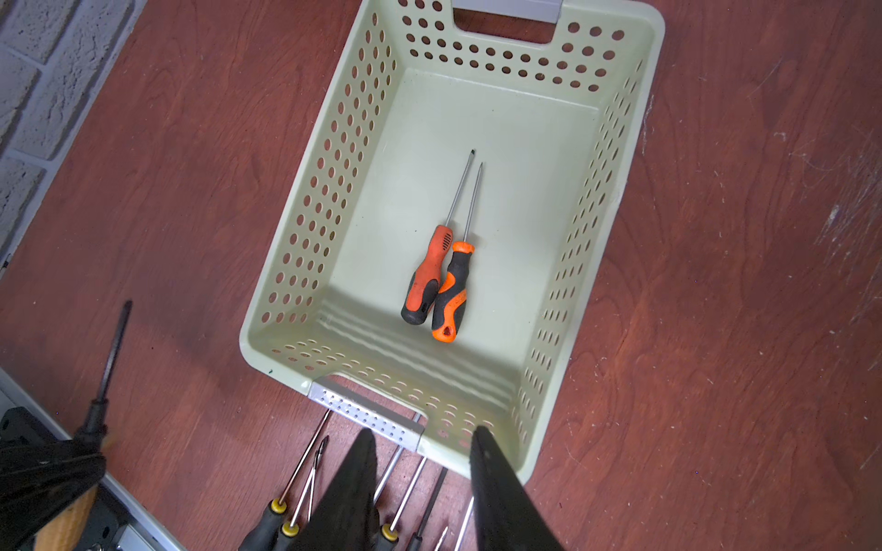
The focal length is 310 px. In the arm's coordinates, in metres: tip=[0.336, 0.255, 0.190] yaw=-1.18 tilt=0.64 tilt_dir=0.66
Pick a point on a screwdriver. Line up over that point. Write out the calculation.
Screwdriver: at (427, 276)
Where the gripper would land: (461, 362)
Offset right in the image ≈ -0.026 m
Offset up in the image ≈ 0.069 m
Image right, in the arm's axes = (cos(yaw), sin(yaw)) = (cos(-1.18), sin(-1.18)) = (0.381, -0.925)
Image up, in the arm's axes = (-sin(yaw), cos(yaw)) = (0.925, 0.381)
Move = offset right × image right + offset up × image up = -0.026 × (0.381, -0.925) + 0.069 × (0.925, 0.381) = (0.054, 0.050) m
New position = tip + move = (0.336, 0.255) + (0.054, 0.050) = (0.390, 0.305) m
Length of the move = √(0.054² + 0.050²) = 0.074 m
Lined up to begin with (within 0.02 m)? 0.074 ≥ 0.02, so no
